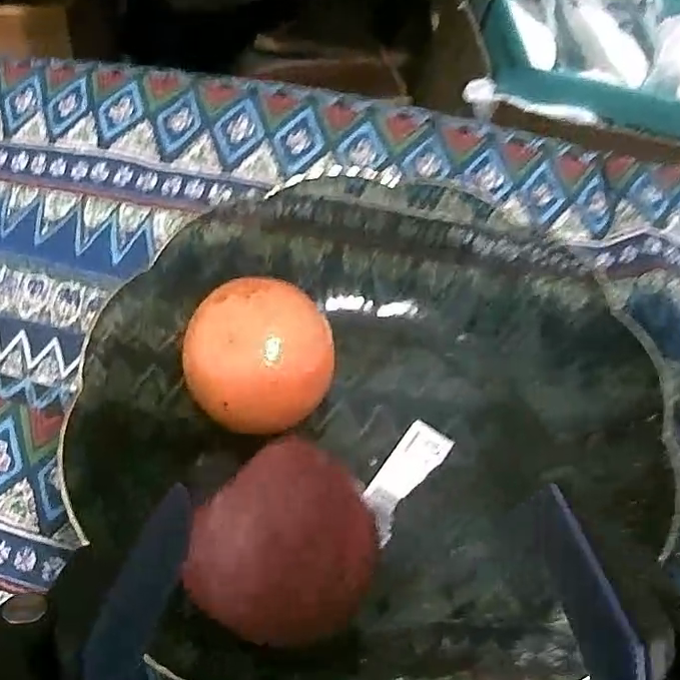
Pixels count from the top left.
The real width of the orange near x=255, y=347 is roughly 0.06 m.
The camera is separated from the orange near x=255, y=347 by 0.23 m.
